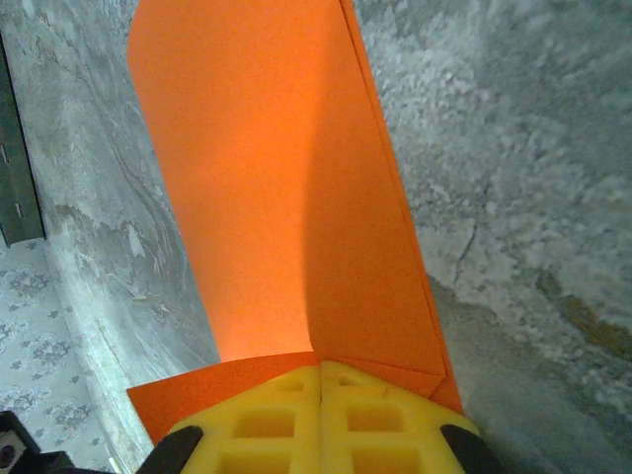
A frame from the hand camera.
Estimate depth: the spot at pixel x=290, y=54. Measure in millimeters.
Answer: roughly 76 millimeters
i need the depth for the spot at pixel x=256, y=116
Measure in millimeters.
Answer: roughly 90 millimeters
Distance from the spot at pixel x=355, y=328 to the spot at pixel x=290, y=54? Measure in millimeters.
Answer: roughly 57 millimeters
